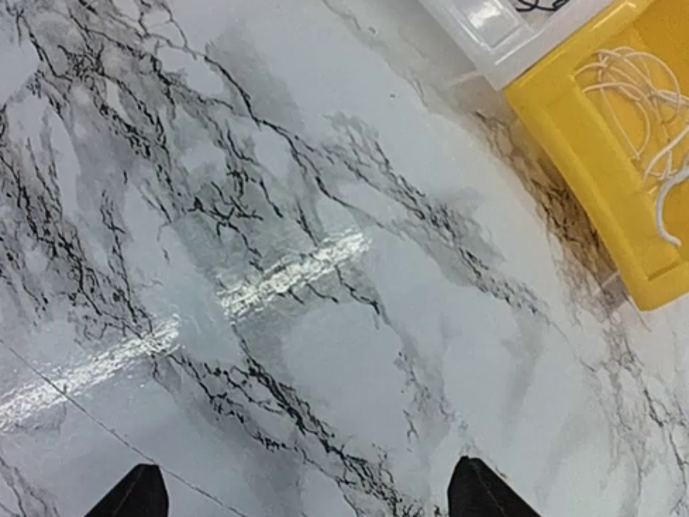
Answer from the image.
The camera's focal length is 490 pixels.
1. What's the camera depth reading for the spot at pixel (83, 86)?
164 millimeters
2. depth from camera for the spot at pixel (258, 111)
183 millimeters
3. Find the distance between the spot at pixel (298, 207) and the camera.
182 millimeters
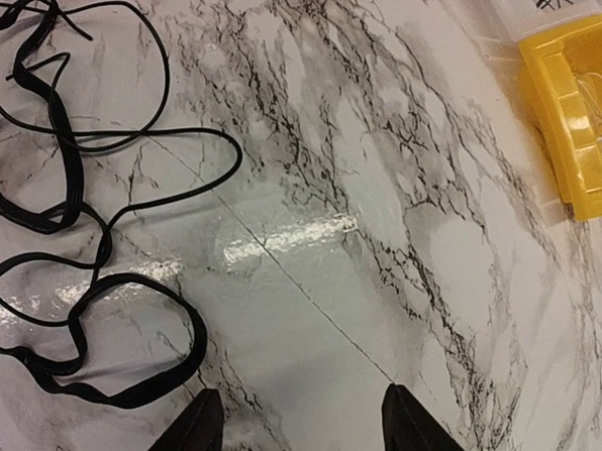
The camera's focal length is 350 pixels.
4. What's the camera depth reading for the spot at pixel (457, 17)?
193 millimeters
5. depth from camera for the spot at pixel (27, 91)
117 millimeters
6. Find the distance between the spot at pixel (372, 39) and the camera.
168 millimeters
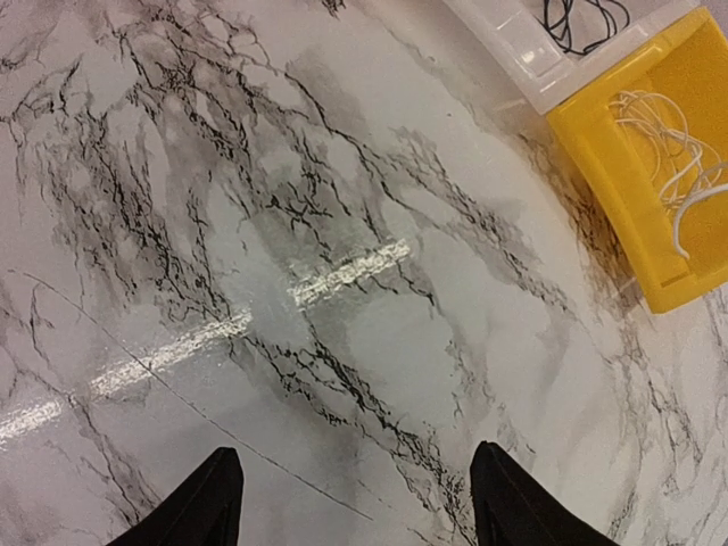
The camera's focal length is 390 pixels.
7. What's the camera depth reading for the spot at pixel (501, 334)?
171 millimeters
8. depth from camera for the spot at pixel (180, 90)
152 millimeters
9. Find the distance between the spot at pixel (470, 77) and the camera.
184 millimeters
